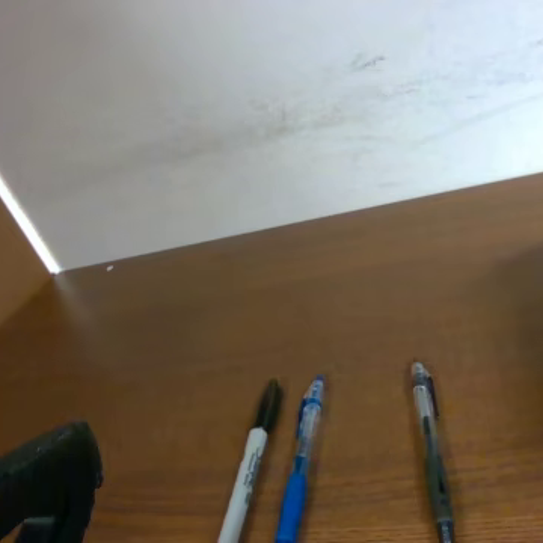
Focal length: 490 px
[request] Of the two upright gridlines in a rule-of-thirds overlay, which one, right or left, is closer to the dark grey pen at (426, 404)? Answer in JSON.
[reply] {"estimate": "right"}
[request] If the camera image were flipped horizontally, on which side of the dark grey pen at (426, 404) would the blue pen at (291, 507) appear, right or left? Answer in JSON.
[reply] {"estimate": "right"}
